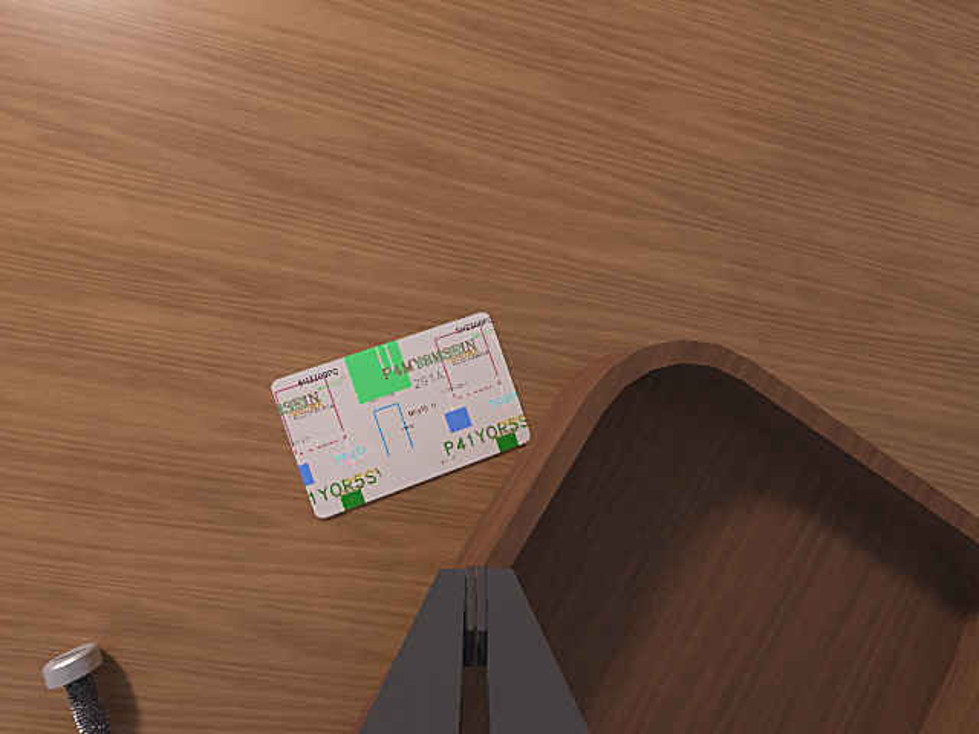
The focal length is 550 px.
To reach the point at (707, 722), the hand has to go right.
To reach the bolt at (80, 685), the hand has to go left.
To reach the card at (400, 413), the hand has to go left.
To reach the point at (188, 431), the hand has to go left.
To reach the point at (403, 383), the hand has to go left.
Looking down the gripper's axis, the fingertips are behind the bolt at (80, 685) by 2cm.
